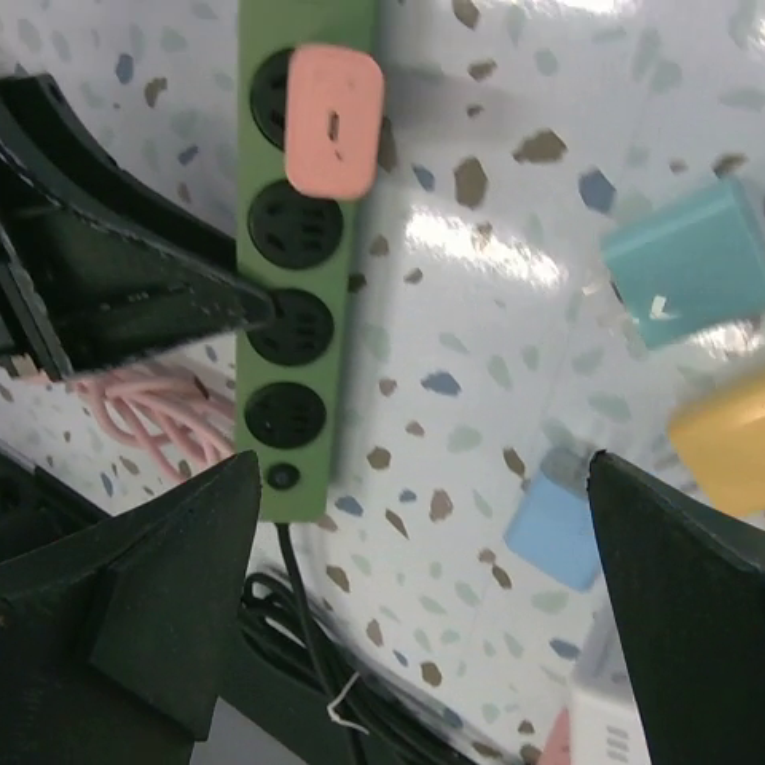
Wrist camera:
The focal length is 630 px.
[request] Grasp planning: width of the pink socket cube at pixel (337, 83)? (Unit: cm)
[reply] Approximately 2.8 cm.
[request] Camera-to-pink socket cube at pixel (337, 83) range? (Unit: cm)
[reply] It's about 18.3 cm away.
